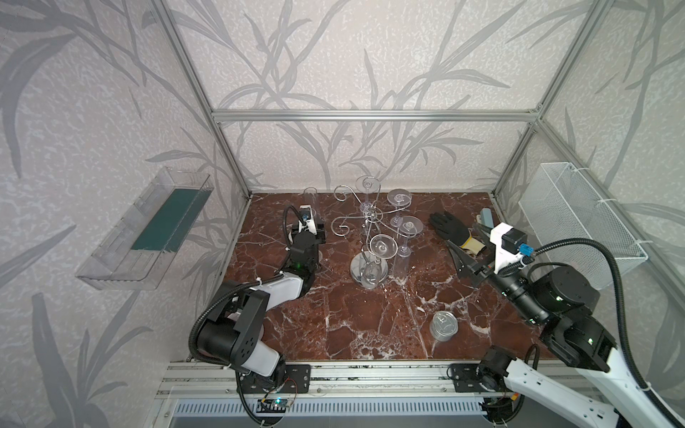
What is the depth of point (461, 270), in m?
0.526
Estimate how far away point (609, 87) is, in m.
0.722
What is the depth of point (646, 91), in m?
0.629
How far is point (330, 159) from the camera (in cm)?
114.3
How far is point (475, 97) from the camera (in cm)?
94.4
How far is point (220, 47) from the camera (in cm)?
81.3
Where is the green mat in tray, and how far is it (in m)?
(176, 217), 0.656 m
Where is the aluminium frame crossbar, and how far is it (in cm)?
(216, 116), 96.1 cm
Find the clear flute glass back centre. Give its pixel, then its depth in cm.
(368, 184), 76.8 cm
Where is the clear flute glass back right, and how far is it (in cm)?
(399, 197), 77.1 cm
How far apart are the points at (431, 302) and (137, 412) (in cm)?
85.9
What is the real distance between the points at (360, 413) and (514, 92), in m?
1.129
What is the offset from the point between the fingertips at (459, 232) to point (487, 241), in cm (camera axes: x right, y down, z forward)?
6.2, 2.1, 0.3
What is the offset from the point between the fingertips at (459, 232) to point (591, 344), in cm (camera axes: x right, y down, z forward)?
15.4, 16.7, -14.5
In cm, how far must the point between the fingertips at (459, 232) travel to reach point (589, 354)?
27.6
